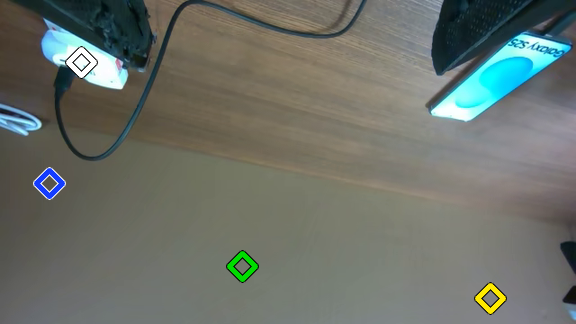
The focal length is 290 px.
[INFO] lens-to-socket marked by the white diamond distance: 30.3cm
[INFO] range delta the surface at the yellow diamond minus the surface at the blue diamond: 15.1cm
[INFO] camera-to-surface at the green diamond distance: 55.2cm
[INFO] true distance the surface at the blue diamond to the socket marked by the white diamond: 33.6cm
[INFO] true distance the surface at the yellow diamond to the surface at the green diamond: 58.1cm
